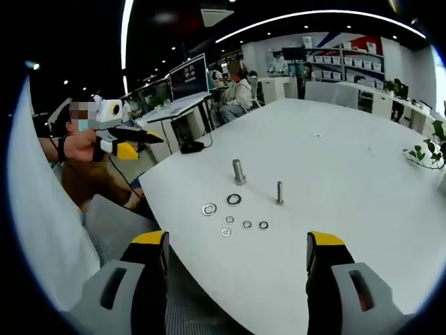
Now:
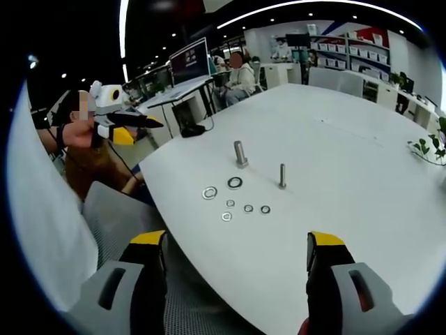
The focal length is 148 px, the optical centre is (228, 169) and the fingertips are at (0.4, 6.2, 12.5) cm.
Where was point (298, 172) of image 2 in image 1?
[295, 188]
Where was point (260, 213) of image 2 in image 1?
[258, 229]
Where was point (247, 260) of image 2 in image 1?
[247, 274]
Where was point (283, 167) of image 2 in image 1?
[281, 184]
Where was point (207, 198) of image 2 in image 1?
[207, 214]
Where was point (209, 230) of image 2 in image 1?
[209, 245]
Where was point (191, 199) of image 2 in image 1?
[191, 215]
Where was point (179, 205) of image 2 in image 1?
[179, 220]
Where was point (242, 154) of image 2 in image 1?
[240, 172]
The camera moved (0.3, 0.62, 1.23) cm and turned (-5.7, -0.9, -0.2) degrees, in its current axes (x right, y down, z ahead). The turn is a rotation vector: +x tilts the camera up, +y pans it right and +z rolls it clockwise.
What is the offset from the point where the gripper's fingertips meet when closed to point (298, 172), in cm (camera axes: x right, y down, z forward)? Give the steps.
Match in image 1: (295, 188)
Lens distortion: small
With the camera's turn undone = (295, 188) rotated by (5.7, 0.9, 0.2) degrees = (297, 173)
Disparity in x = 297 - 298 = -1 px, too small to triangulate
Depth by eye ≈ 31.5 cm
Right of the camera ≈ 16.2 cm
Down from the camera ≈ 0.6 cm
Offset = (right, down, depth) - fingertips = (16.2, 0.6, 31.5) - (0.4, 6.2, 12.5) = (15.8, -5.6, 19.0) cm
Would closing now pinch that exact spot? no
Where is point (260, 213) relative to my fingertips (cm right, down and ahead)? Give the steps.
Match in image 1: (258, 229)
Lens distortion: small
With the camera's turn undone = (258, 229) rotated by (5.7, 0.9, 0.2) degrees = (259, 213)
Disparity in x = 259 - 260 = -1 px, too small to triangulate
Depth by eye ≈ 26.6 cm
Right of the camera ≈ 6.0 cm
Down from the camera ≈ 8.3 cm
Offset = (right, down, depth) - fingertips = (6.0, 8.3, 26.6) - (0.4, 6.2, 12.5) = (5.6, 2.1, 14.1) cm
Would closing now pinch that exact spot? no
